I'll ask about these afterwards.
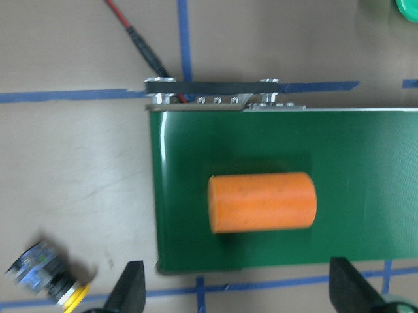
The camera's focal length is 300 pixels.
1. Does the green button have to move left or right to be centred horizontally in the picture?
Left
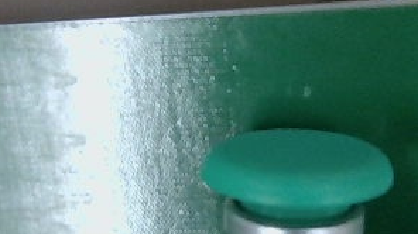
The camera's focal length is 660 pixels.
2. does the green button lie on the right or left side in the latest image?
Right
